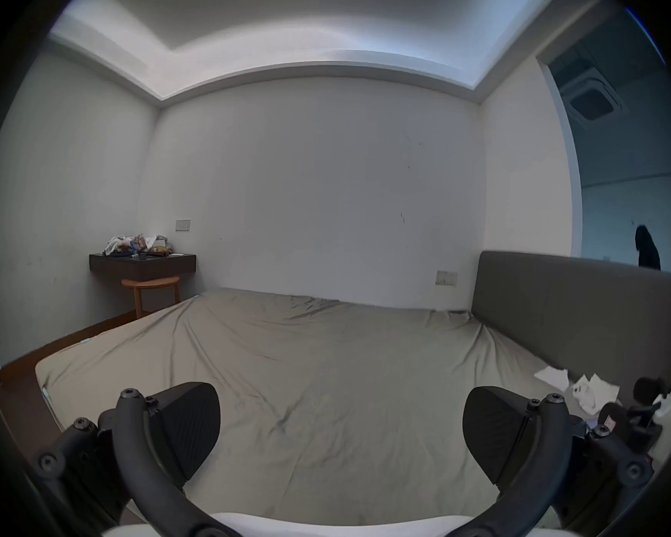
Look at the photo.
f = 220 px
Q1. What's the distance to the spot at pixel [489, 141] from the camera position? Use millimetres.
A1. 1260 millimetres

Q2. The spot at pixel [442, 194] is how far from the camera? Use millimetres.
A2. 1421 millimetres

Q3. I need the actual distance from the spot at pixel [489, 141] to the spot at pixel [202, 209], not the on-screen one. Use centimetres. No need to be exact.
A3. 242 centimetres

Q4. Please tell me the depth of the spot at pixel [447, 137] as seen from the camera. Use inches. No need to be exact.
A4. 54 inches

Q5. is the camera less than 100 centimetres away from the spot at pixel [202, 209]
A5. no

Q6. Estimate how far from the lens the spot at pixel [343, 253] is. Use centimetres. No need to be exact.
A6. 152 centimetres

